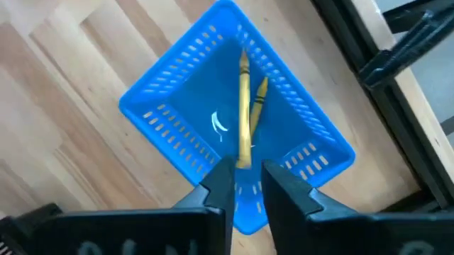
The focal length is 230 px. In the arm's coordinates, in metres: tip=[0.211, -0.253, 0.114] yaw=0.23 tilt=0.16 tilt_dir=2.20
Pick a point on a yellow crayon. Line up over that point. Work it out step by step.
Yellow crayon: at (243, 106)
Where the gripper would land: (250, 125)
Gap right in the picture ~ -0.006 m
Gap up in the picture ~ 0.018 m
Picture right, in the arm's axes = (cos(yaw), sin(yaw)) = (cos(0.23), sin(0.23)) = (0.974, 0.228)
Picture up, in the arm's axes = (-sin(yaw), cos(yaw)) = (-0.228, 0.974)
Move = gap right * picture right + gap up * picture up = -0.006 * (0.974, 0.228) + 0.018 * (-0.228, 0.974) = (-0.010, 0.016) m
Goal = tip + move = (0.211, -0.253) + (-0.010, 0.016) = (0.201, -0.237) m
Distance to move = sqrt((-0.010)**2 + 0.016**2) = 0.019 m
Already lined up (within 0.02 m)? 0.019 < 0.02, so yes
